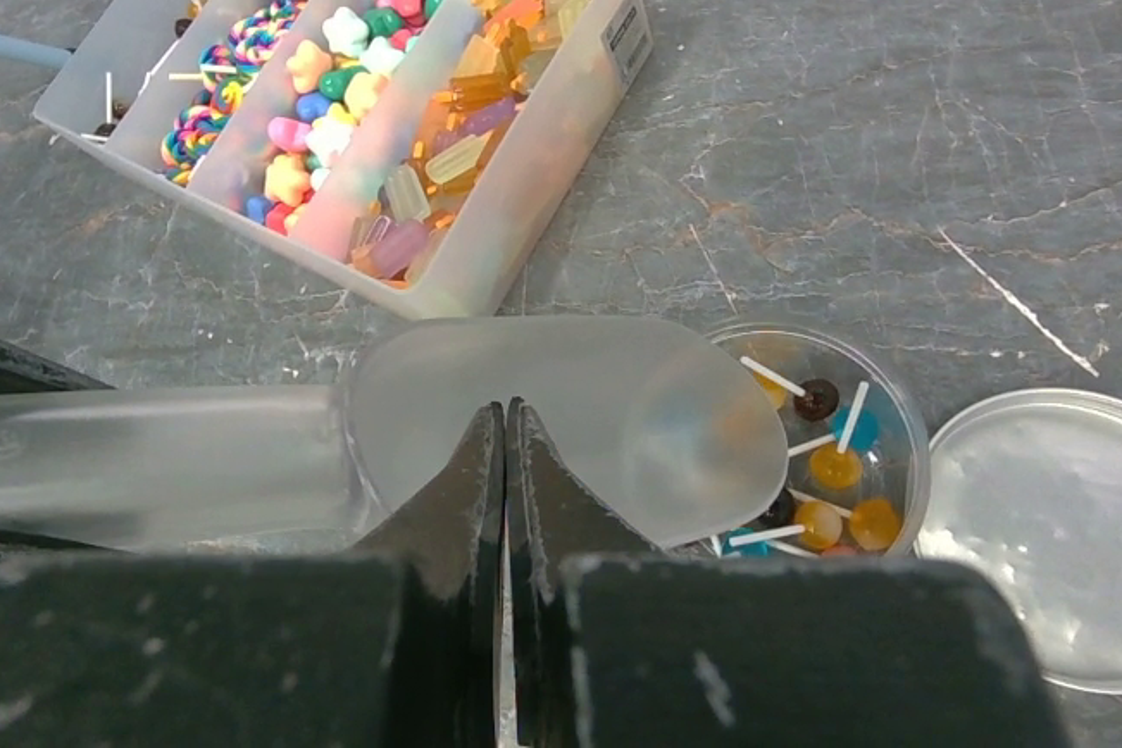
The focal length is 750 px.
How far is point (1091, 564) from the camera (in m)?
0.215
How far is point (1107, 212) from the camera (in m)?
0.249
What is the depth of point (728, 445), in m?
0.176
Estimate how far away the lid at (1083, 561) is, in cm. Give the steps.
Physical size: about 8.6 cm
Edges: (1083, 392), (1083, 690)
Size in the image = 690 - 392 = 298 px
Depth = focal length * physical size / size in the image = 750 * 8.6 / 298 = 21.6 cm
